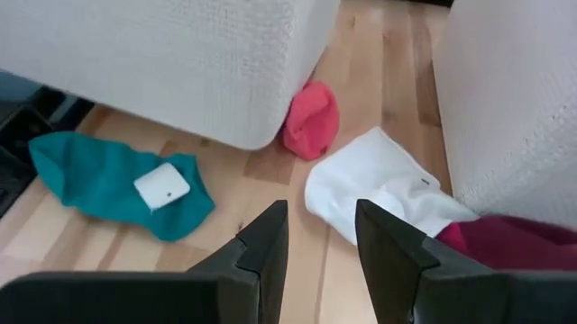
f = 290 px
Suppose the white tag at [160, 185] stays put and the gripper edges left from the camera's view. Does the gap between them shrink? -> yes
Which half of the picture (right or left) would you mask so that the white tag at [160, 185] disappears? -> left
